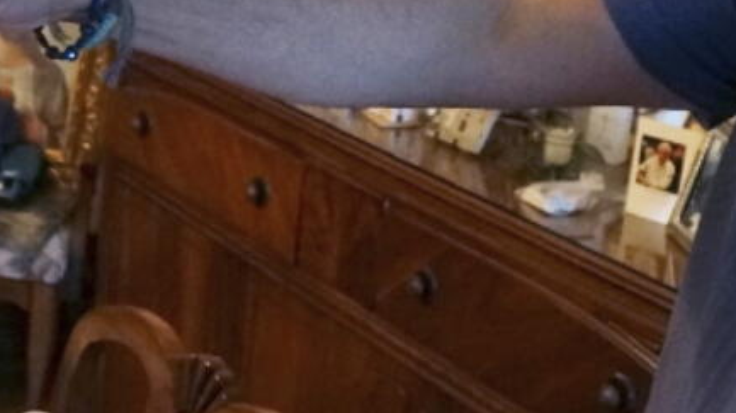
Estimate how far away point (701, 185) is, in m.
1.854
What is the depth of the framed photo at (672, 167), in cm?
190.4
